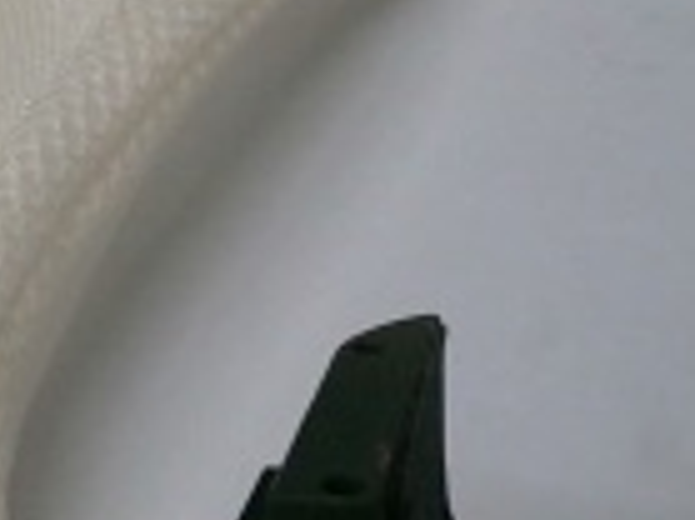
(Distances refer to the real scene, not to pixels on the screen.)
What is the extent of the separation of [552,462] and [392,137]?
9.9 cm

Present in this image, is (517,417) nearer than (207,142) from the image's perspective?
Yes

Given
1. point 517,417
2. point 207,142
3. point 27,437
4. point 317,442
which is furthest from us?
point 207,142

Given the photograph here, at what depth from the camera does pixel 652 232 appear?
199mm

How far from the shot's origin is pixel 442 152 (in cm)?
23.7

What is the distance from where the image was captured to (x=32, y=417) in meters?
0.216

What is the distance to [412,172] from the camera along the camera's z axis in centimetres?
23.5

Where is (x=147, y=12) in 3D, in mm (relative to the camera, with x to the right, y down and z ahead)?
(-38, -48, 229)

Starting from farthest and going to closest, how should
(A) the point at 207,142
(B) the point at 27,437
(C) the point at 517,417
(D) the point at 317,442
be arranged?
(A) the point at 207,142 > (B) the point at 27,437 > (C) the point at 517,417 > (D) the point at 317,442

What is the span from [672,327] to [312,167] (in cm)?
9.6

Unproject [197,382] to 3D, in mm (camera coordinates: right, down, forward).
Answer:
(-27, 23, 210)

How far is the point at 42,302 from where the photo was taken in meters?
0.193

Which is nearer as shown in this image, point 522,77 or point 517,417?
point 517,417

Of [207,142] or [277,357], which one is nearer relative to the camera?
[277,357]

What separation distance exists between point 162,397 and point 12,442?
0.098 feet

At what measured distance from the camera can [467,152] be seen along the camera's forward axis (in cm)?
23.4

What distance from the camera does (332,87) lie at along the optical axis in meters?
0.267

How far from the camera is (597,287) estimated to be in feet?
0.636

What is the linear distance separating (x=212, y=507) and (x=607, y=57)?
0.131m

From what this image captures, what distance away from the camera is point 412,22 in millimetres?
276

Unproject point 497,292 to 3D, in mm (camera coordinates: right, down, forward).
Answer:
(28, 6, 202)

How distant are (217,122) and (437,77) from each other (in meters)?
0.054

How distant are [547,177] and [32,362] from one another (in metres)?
0.103
